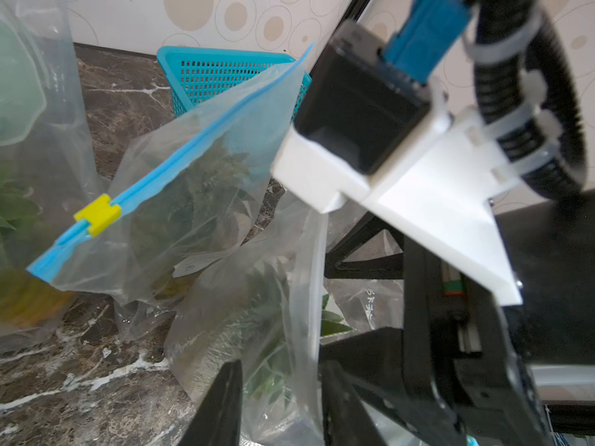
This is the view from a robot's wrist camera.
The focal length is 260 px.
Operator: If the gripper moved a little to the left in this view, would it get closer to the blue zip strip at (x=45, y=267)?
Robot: yes
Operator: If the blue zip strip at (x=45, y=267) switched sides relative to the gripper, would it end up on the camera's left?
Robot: no
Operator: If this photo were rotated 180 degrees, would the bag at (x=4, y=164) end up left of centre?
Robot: no
